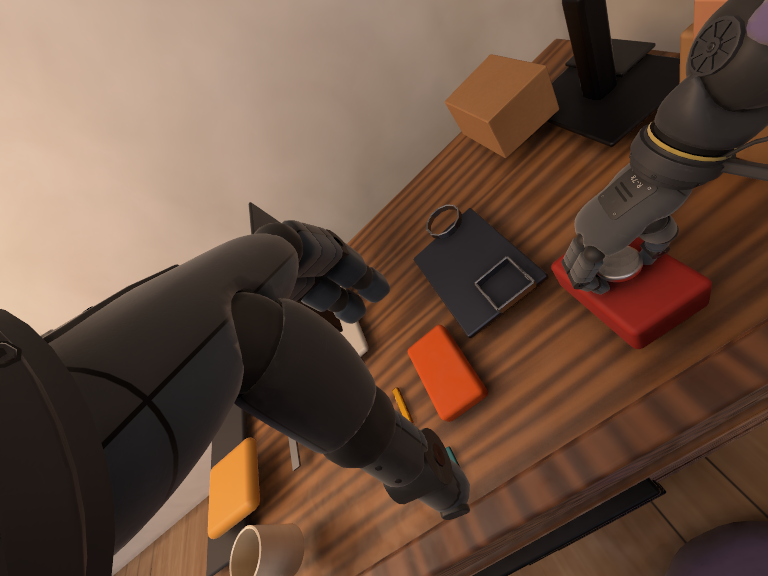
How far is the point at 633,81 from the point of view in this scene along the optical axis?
52.1 centimetres

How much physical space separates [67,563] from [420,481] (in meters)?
0.082

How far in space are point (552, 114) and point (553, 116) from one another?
0.71 inches

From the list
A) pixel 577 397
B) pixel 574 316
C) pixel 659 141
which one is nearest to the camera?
pixel 659 141

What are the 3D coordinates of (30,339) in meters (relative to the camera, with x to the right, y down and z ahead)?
(-0.046, 0.007, 0.042)

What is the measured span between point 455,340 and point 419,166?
733 millimetres

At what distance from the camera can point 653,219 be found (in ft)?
0.892

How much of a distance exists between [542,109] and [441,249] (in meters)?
0.297

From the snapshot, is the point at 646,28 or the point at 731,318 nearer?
the point at 731,318

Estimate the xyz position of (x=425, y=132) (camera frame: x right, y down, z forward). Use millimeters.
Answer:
(131, -492, 1018)

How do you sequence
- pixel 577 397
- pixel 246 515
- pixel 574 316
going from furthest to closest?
1. pixel 246 515
2. pixel 574 316
3. pixel 577 397

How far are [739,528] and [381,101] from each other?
51.31 inches

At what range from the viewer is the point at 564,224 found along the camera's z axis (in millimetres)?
520

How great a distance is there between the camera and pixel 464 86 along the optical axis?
0.634 meters

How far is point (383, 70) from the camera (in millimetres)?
869

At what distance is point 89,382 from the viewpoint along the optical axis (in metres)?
0.043

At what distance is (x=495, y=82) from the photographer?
57.9 centimetres

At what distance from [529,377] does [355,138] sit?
32.10 inches

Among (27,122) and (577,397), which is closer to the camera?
(577,397)

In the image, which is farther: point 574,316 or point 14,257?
point 14,257

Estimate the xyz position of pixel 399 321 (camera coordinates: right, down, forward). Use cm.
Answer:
(3.1, 6.7, 64.7)

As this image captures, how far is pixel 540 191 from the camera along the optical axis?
0.575m

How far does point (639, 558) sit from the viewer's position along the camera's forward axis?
83.5cm
